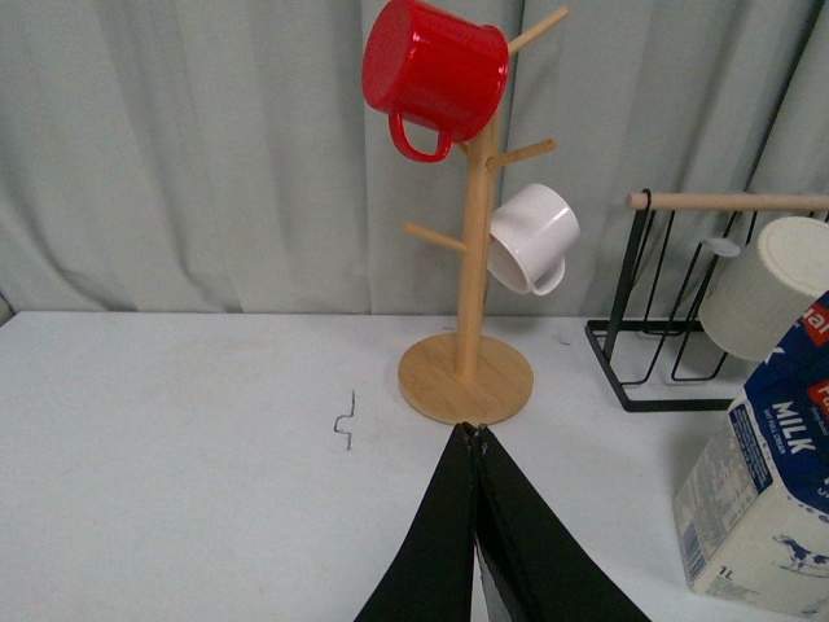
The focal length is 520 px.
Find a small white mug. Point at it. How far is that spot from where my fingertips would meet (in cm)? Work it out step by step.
Where the fingertips would meet: pixel (459, 427), depth: about 10.2 cm
Small white mug: pixel (534, 230), depth: about 40.4 cm
Forward = object depth - fingertip depth = 40.4 - 10.2 = 30.2 cm
Right of the fingertips: about 8.5 cm
Down from the fingertips: about -9.1 cm
Total distance = sqrt(forward^2 + right^2 + down^2) = sqrt(30.2^2 + 8.5^2 + (-9.1)^2) = 32.7 cm
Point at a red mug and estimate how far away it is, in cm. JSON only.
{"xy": [435, 65], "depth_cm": 29.0}
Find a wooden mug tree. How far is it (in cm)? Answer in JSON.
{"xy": [459, 376], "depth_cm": 47.2}
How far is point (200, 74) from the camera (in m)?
0.40
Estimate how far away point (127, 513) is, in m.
0.36
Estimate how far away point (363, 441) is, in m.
0.42
